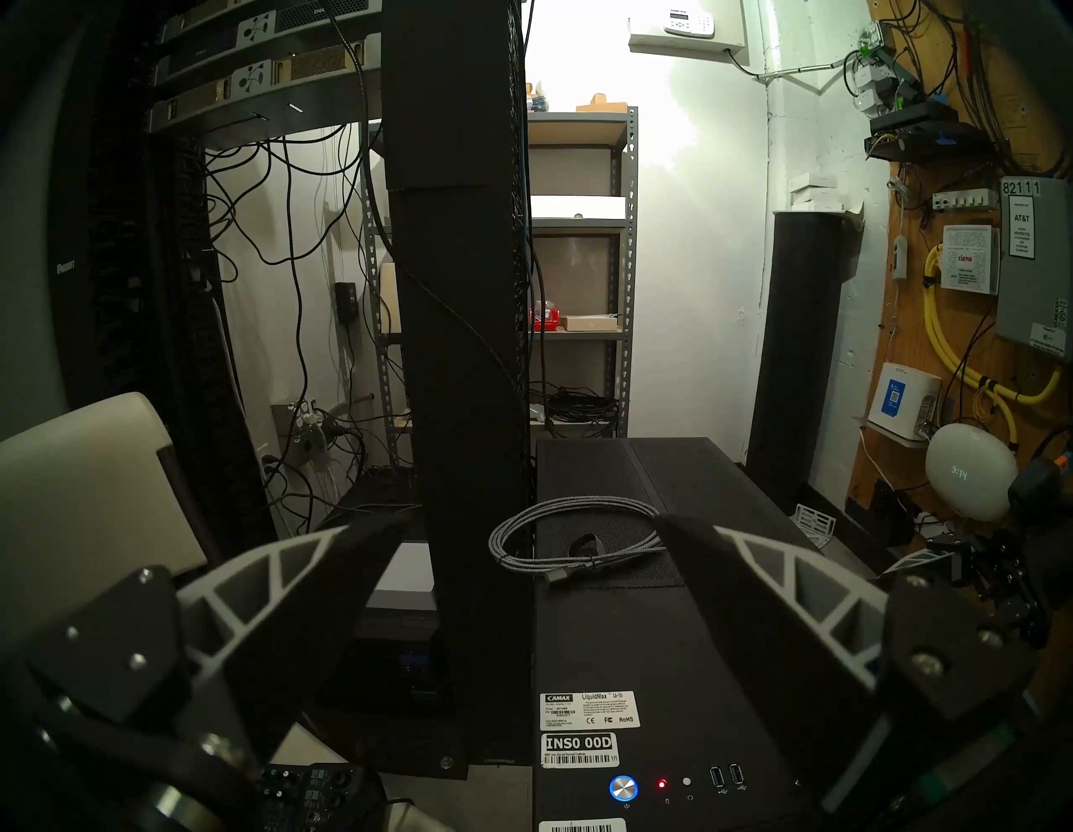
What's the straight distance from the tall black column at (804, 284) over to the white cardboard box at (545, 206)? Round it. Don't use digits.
One hundred centimetres
